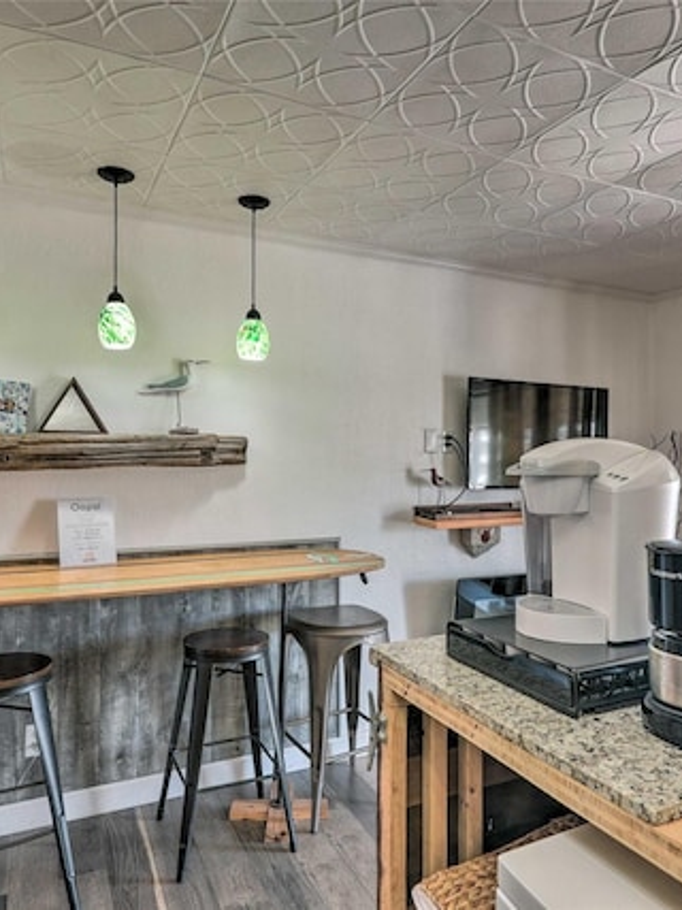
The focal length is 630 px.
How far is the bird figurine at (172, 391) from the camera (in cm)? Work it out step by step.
Edge pixels: (178, 359), (178, 434)
True size ≈ 31.8 cm
Apparent size = 434 - 359 = 75 px
Distance from the camera = focal length · true size / apparent size = 630 · 31.8 / 75 = 267.1 cm
